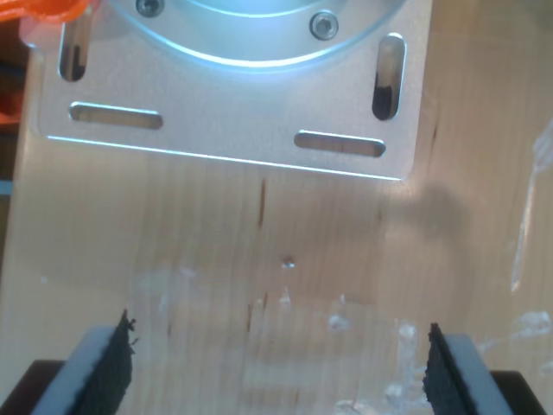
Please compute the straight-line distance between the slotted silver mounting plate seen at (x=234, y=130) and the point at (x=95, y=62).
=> 5.1 cm
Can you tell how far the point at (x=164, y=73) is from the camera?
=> 17.7 cm
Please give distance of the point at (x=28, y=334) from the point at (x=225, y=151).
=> 9.4 cm
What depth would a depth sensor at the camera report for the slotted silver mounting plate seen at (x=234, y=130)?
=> 17.9 cm
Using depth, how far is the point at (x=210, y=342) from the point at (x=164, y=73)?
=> 9.4 cm
